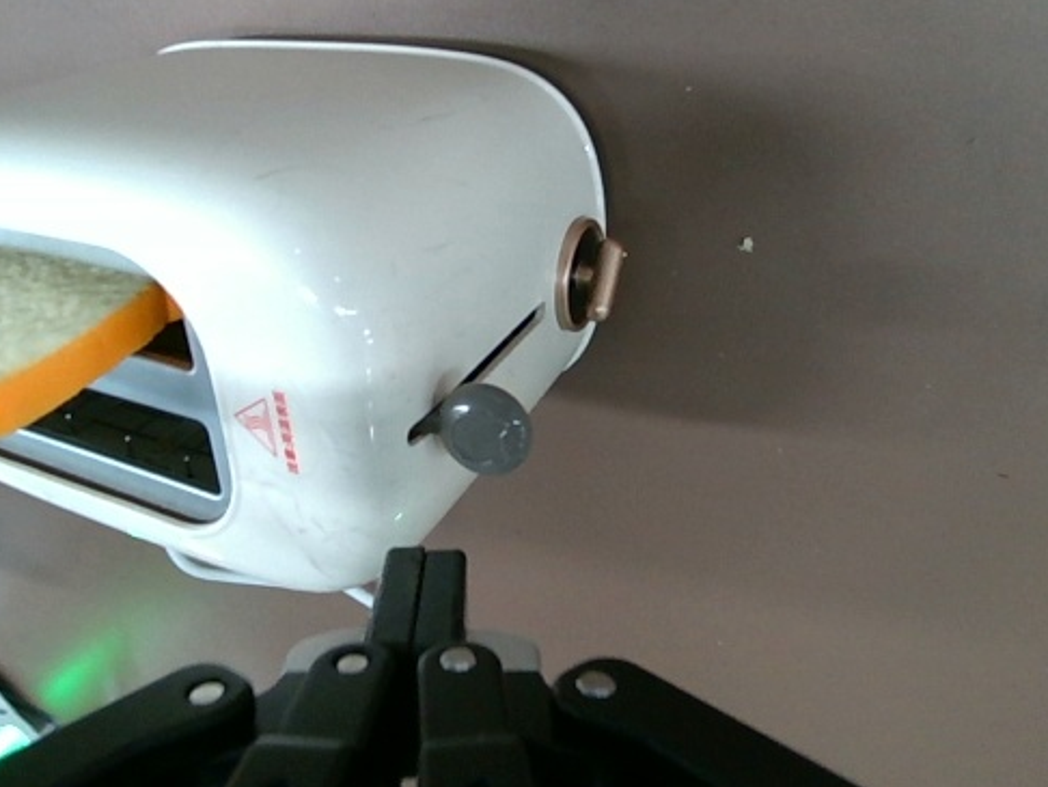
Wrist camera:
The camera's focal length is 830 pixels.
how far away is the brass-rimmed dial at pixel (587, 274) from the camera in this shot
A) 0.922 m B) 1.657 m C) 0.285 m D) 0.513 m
C) 0.285 m

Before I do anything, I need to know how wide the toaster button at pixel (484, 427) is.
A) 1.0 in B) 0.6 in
A) 1.0 in

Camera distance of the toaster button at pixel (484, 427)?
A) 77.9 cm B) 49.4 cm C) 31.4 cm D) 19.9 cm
D) 19.9 cm

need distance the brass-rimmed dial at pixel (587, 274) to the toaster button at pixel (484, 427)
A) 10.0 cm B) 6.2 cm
A) 10.0 cm

